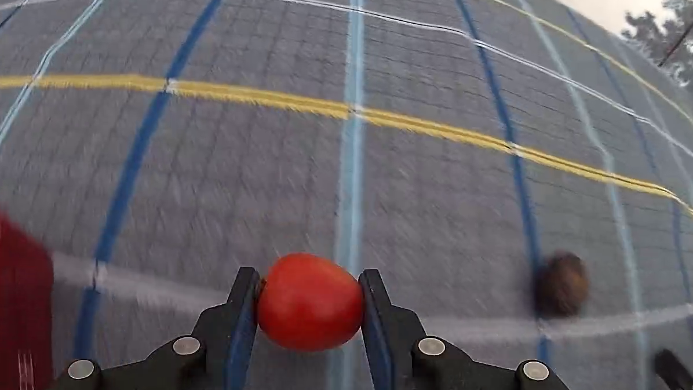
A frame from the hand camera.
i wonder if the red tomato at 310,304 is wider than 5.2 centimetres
no
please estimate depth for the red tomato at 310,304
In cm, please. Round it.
9
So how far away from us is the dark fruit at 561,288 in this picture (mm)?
131
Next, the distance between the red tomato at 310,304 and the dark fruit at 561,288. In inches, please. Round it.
5
